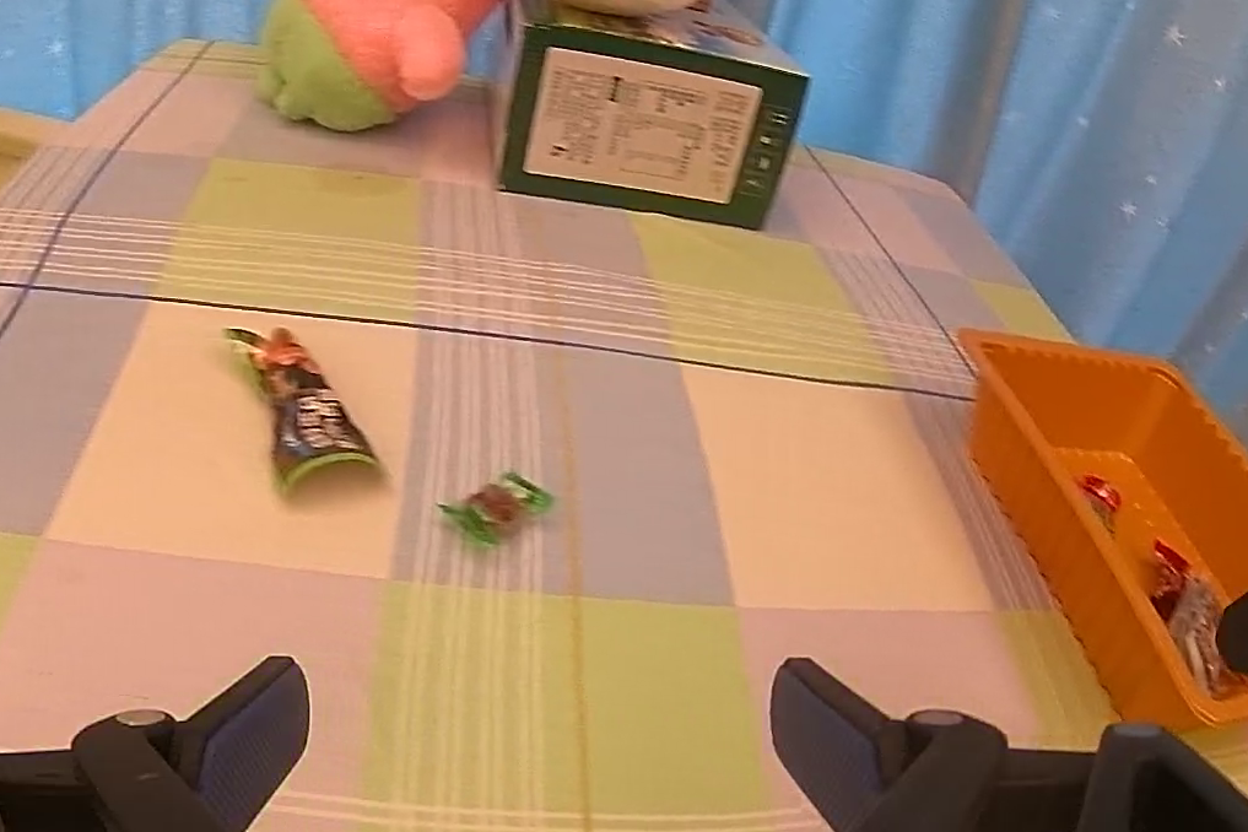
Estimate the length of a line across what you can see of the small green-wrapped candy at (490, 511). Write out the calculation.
Real span ≈ 4.1 cm
Edges: (456, 529), (540, 487)
Span in pixels = √((540 − 456)² + (529 − 487)²) = 94 px
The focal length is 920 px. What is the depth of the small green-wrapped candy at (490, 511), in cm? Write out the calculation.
Distance = focal length × real span / span in pixels = 920 × 4.1 / 94 = 40.1 cm
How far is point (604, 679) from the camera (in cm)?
34.8
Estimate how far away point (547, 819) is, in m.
0.298
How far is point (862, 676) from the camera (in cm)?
37.1
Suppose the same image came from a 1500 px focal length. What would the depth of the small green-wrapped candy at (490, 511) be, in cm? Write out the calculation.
Distance = focal length × real span / span in pixels = 1500 × 4.1 / 94 = 65.4 cm
